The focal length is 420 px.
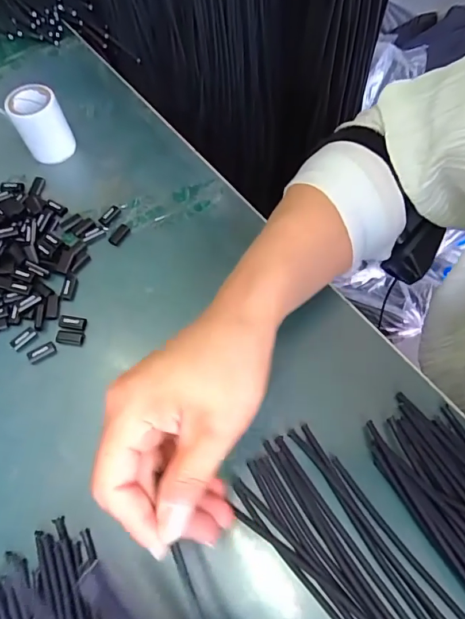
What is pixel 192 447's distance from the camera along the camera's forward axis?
19.5 cm

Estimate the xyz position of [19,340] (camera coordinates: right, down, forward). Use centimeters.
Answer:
(-16.0, 2.4, 31.9)

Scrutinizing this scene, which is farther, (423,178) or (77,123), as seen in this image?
(77,123)

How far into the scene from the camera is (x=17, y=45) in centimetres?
48.5

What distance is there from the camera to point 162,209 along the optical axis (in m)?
0.374

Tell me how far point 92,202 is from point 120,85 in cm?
15.3

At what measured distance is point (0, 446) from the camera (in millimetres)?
289

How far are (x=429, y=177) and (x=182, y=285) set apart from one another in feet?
0.630

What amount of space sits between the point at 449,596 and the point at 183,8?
0.554 metres

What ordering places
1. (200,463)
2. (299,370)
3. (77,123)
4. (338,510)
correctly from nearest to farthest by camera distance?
(200,463) < (338,510) < (299,370) < (77,123)

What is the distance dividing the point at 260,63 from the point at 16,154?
303 mm

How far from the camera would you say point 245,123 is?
0.575m

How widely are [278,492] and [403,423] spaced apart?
9.4 centimetres

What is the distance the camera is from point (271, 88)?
546mm

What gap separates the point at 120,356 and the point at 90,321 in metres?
0.037

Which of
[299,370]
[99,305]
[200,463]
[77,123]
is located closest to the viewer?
[200,463]

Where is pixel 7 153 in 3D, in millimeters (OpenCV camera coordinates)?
(-216, -149, 413)

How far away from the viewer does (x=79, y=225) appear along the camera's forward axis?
36.8 cm

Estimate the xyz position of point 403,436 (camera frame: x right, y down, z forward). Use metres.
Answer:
(0.110, 0.083, 0.270)

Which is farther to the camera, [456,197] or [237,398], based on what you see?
[456,197]

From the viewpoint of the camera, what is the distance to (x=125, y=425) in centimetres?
19.0

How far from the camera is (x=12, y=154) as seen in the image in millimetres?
411

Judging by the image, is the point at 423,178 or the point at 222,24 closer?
the point at 423,178
